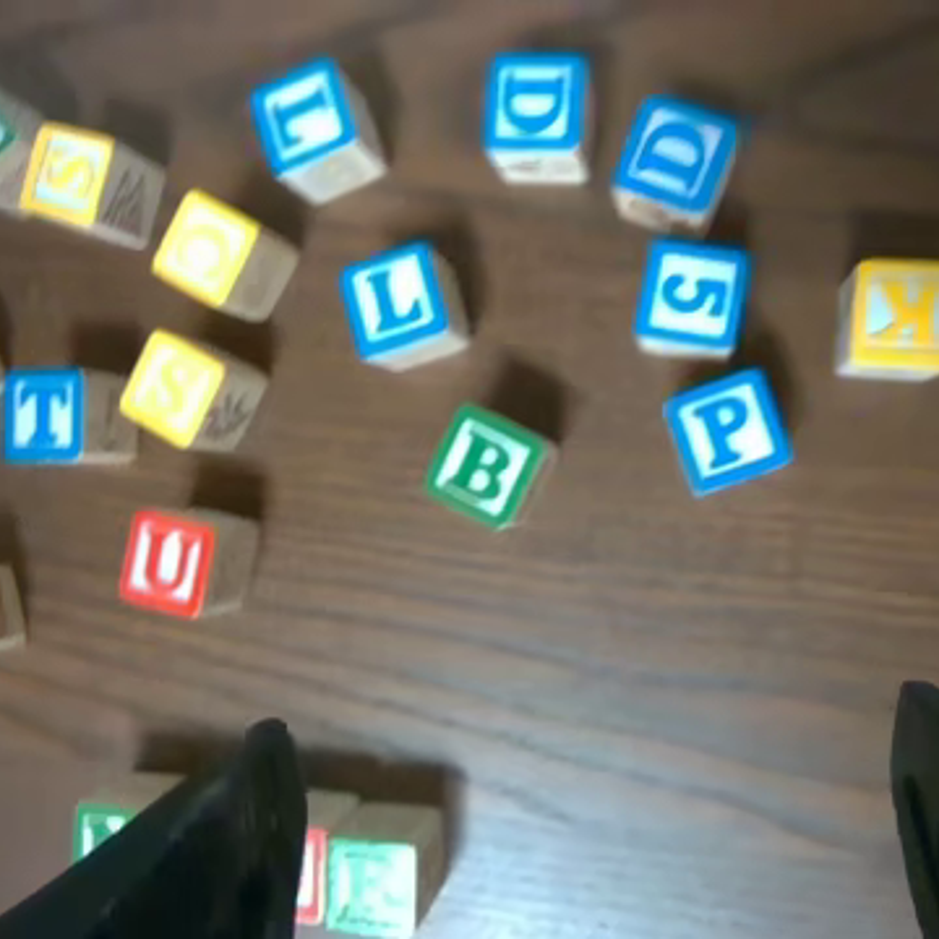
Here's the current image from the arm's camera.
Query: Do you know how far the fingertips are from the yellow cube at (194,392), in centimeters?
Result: Roughly 23.0 cm
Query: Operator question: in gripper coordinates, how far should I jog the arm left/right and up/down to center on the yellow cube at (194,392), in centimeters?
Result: Left 12.6 cm; down 2.3 cm
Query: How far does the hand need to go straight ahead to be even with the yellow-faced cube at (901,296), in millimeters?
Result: Roughly 172 mm
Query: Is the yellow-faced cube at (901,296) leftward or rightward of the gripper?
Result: Right
